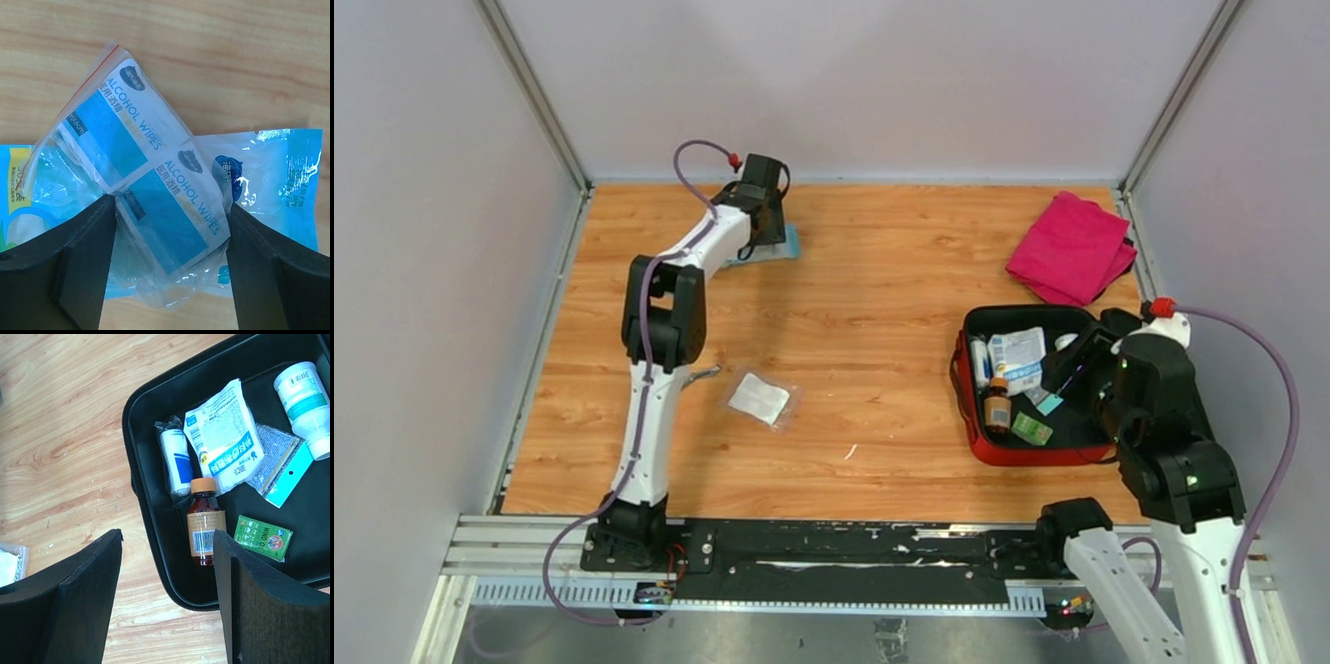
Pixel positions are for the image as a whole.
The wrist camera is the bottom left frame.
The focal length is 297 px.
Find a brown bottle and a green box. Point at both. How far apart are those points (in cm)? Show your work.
Brown bottle: pixel (205, 523), depth: about 32.5 cm
Green box: pixel (262, 536), depth: about 32.2 cm
Offset across the image: about 6.4 cm
Depth offset = 32.5 - 32.2 = 0.3 cm
Total distance = sqrt(offset across the image^2 + depth offset^2) = sqrt(6.4^2 + 0.3^2) = 6.4 cm
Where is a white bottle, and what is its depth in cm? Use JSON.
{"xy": [309, 406], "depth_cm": 29.8}
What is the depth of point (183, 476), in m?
0.36
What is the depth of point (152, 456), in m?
0.36
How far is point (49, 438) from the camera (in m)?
0.51
